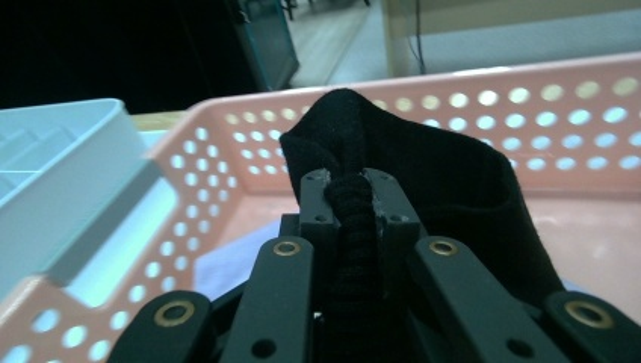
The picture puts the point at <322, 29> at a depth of 268.5 cm.
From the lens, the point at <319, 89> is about 20.6 cm away.
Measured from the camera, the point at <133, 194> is 18.2 cm away.
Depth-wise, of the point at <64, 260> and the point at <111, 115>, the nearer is the point at <64, 260>.
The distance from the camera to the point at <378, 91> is 19.5 cm.
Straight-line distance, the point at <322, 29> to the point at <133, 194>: 280.1 cm.
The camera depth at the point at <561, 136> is 18.3 cm.
